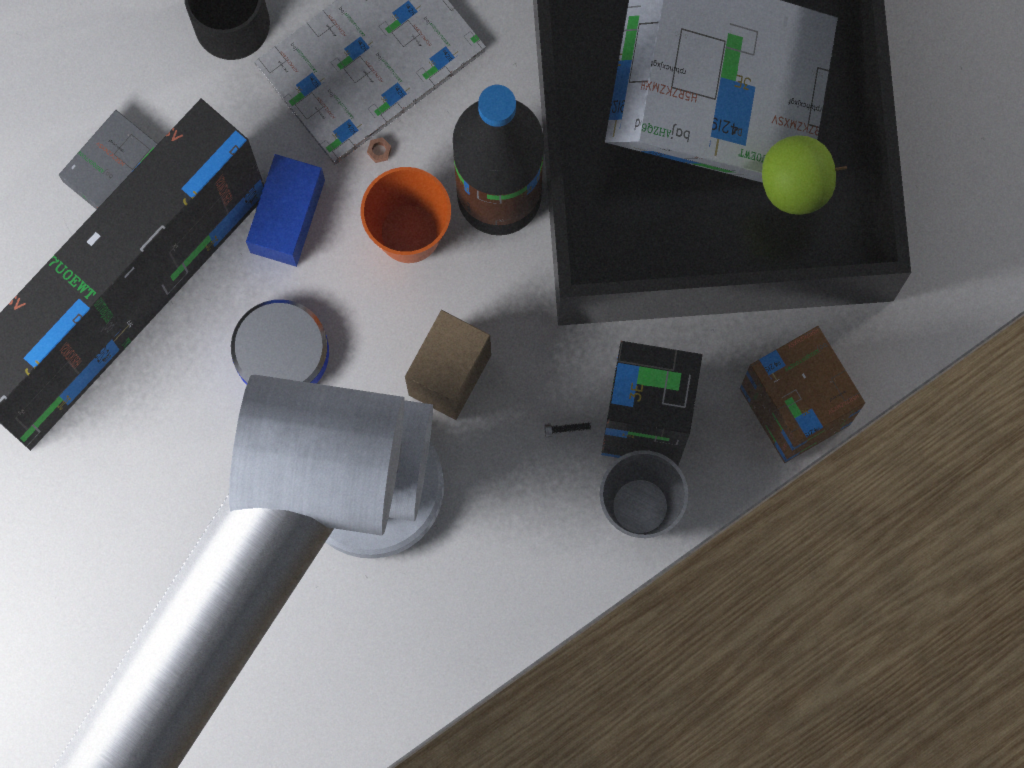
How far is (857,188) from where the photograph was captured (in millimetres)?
2603

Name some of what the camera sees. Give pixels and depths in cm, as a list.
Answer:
- nut [382, 156]: 260.1 cm
- box [801, 394]: 245.2 cm

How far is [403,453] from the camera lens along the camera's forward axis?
231.9 cm

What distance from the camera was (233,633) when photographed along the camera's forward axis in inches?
78.50

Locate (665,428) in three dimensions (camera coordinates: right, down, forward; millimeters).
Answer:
(126, 36, 2377)

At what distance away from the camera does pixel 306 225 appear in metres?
2.576

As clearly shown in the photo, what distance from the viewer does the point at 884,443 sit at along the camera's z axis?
343.2 cm

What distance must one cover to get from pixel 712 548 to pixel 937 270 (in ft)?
2.891

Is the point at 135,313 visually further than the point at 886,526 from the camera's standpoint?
No

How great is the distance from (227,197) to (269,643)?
1.281 feet

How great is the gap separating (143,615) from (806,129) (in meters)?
0.722

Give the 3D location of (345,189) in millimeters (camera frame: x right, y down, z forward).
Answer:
(-150, -175, 2606)

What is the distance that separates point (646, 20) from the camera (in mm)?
2481

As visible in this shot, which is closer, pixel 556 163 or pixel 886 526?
pixel 556 163

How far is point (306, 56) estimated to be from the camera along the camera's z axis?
2615mm

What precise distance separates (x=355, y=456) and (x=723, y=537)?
1.515 meters

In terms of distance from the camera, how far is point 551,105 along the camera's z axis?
2496 millimetres
